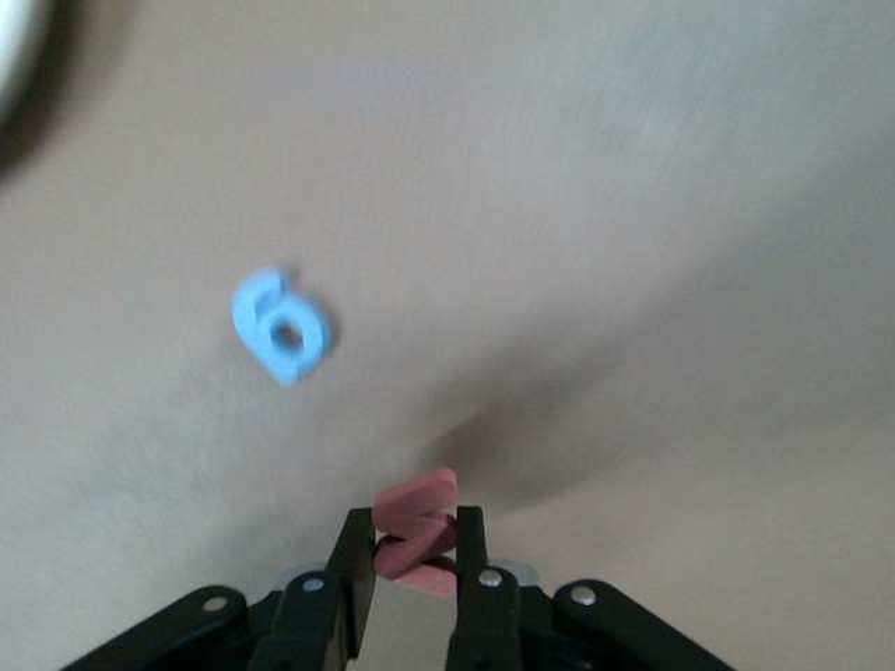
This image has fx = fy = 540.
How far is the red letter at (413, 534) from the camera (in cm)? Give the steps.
Physical span: about 2.9 cm
Edge pixels: (413, 587), (415, 478)
Span in the image = sqrt((415 - 413)^2 + (587 - 478)^2) = 109 px
Depth = focal length * physical span / span in the image = 540 * 2.9 / 109 = 14.4 cm
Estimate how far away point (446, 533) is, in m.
0.142
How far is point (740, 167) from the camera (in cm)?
16.1
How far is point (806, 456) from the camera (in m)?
0.172
